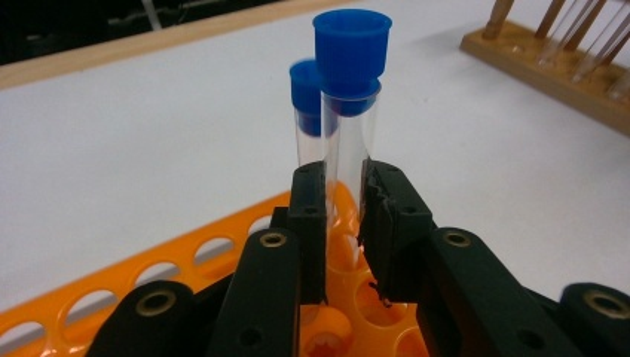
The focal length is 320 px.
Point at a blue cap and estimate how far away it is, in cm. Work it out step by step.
Position in the image: (352, 45)
Edge pixels: (315, 55), (385, 55)
Size in pixels = 385 − 315 = 70 px
Physical size ≈ 1.3 cm
Depth = focal length × physical size ÷ size in pixels = 320 × 1.3 ÷ 70 = 5.9 cm
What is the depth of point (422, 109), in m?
0.263
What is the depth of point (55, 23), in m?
1.419
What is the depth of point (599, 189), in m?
0.206
